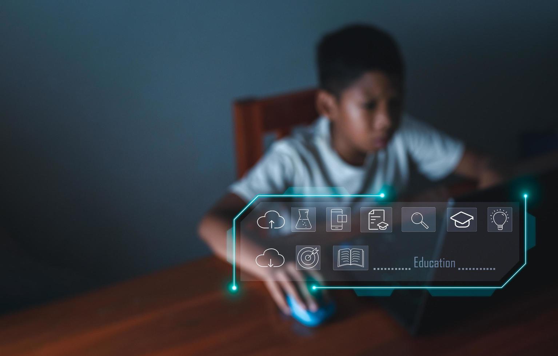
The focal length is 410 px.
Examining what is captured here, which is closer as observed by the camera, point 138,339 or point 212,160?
point 138,339

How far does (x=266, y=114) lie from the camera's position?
765 millimetres

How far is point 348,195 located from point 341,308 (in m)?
0.41

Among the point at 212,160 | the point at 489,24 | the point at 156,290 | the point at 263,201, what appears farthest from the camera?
the point at 489,24

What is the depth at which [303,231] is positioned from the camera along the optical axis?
0.52 metres

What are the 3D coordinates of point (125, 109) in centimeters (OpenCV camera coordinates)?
(-33, -14, 86)

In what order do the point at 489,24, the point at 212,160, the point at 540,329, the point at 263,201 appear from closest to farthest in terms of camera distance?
1. the point at 540,329
2. the point at 263,201
3. the point at 212,160
4. the point at 489,24

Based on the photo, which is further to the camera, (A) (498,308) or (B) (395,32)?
(B) (395,32)

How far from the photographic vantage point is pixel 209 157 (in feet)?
3.28

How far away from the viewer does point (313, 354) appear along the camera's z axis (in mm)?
426

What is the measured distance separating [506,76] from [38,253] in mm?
1426

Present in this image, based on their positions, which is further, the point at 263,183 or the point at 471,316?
the point at 263,183

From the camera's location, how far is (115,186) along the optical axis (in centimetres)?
91

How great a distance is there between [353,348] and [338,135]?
0.49 m

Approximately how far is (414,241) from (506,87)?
1151 mm

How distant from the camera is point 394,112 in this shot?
0.75m

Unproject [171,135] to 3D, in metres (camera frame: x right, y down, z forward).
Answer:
(-0.25, -0.10, 0.93)

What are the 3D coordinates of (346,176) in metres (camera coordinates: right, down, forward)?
(0.14, 0.00, 0.85)

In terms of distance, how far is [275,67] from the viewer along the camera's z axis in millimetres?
986

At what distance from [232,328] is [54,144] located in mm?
567

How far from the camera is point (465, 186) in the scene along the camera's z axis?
76 cm

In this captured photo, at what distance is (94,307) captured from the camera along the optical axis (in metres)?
0.51

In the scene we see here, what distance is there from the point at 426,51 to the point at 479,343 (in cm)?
93
